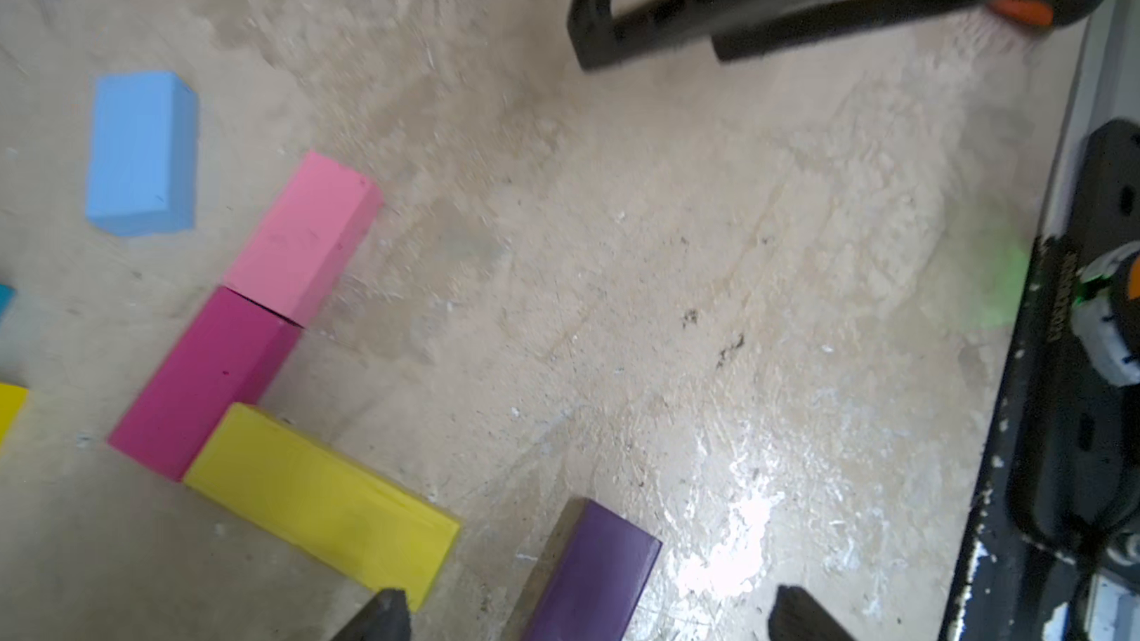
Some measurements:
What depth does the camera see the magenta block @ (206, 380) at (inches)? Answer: About 6.4 in
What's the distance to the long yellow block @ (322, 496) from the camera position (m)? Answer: About 0.159 m
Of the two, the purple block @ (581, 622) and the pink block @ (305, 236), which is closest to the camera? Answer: The purple block
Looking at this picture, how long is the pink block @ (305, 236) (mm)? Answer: About 59 mm
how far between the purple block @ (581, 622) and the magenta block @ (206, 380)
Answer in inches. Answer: About 5.9 in
